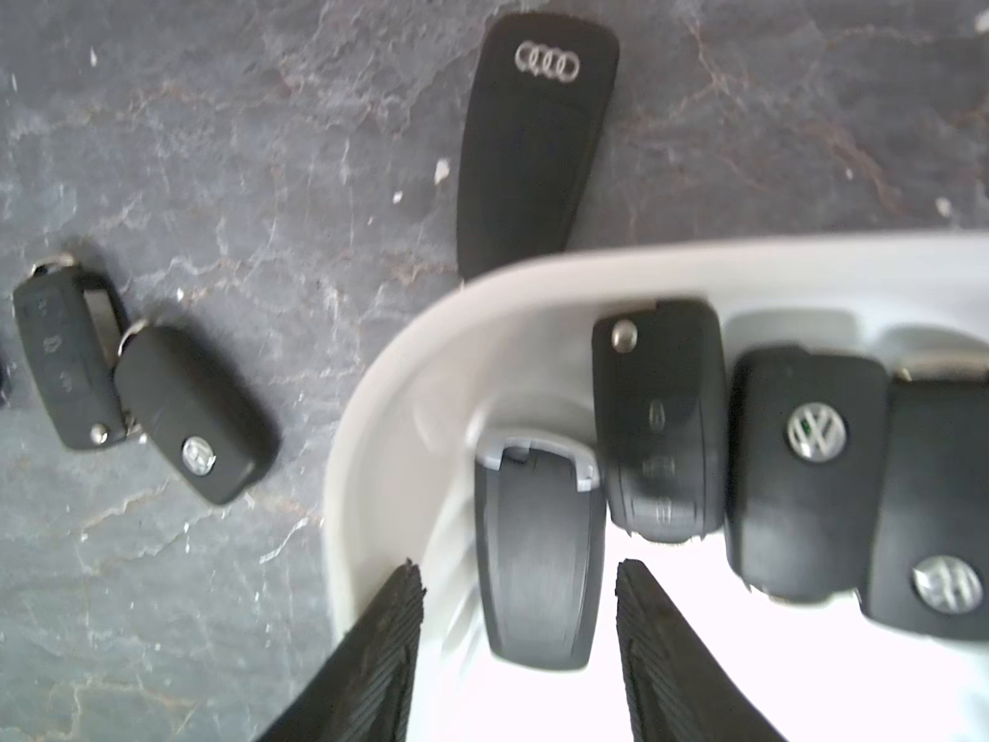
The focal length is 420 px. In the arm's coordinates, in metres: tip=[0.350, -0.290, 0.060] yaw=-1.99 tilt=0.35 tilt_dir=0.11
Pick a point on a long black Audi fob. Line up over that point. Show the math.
Long black Audi fob: pixel (535, 161)
Where the gripper would land: (533, 525)
Error right in the picture ~ 0.000 m
Error up in the picture ~ 0.093 m
Picture right, in the arm's axes = (cos(yaw), sin(yaw)) = (cos(-1.99), sin(-1.99)) = (-0.407, -0.913)
Picture up, in the arm's axes = (-sin(yaw), cos(yaw)) = (0.913, -0.407)
Move = error right * picture right + error up * picture up = 0.000 * (-0.407, -0.913) + 0.093 * (0.913, -0.407) = (0.085, -0.038) m
Target = tip + move = (0.350, -0.290) + (0.085, -0.038) = (0.435, -0.328) m
Length of the move = sqrt(0.085**2 + (-0.038)**2) = 0.093 m
Already lined up (within 0.02 m)? 0.093 >= 0.02, so no
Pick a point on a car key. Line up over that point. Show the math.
Car key: pixel (535, 555)
Where the gripper would land: (533, 525)
Error right in the picture ~ 0.001 m
Error up in the picture ~ -0.009 m
Picture right, in the arm's axes = (cos(yaw), sin(yaw)) = (cos(-1.99), sin(-1.99)) = (-0.407, -0.913)
Picture up, in the arm's axes = (-sin(yaw), cos(yaw)) = (0.913, -0.407)
Move = error right * picture right + error up * picture up = 0.001 * (-0.407, -0.913) + (-0.009) * (0.913, -0.407) = (-0.009, 0.003) m
Target = tip + move = (0.350, -0.290) + (-0.009, 0.003) = (0.341, -0.287) m
Length of the move = sqrt((-0.009)**2 + 0.003**2) = 0.009 m
Already lined up (within 0.02 m)? 0.009 < 0.02, so yes
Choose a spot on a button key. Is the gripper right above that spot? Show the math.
Button key: pixel (657, 419)
Where the gripper would land: (533, 525)
Error right in the picture ~ 0.032 m
Error up in the picture ~ 0.032 m
Picture right, in the arm's axes = (cos(yaw), sin(yaw)) = (cos(-1.99), sin(-1.99)) = (-0.407, -0.913)
Picture up, in the arm's axes = (-sin(yaw), cos(yaw)) = (0.913, -0.407)
Move = error right * picture right + error up * picture up = 0.032 * (-0.407, -0.913) + 0.032 * (0.913, -0.407) = (0.016, -0.042) m
Target = tip + move = (0.350, -0.290) + (0.016, -0.042) = (0.366, -0.332) m
Length of the move = sqrt(0.016**2 + (-0.042)**2) = 0.045 m
Lined up (within 0.02 m)? 0.045 >= 0.02, so no
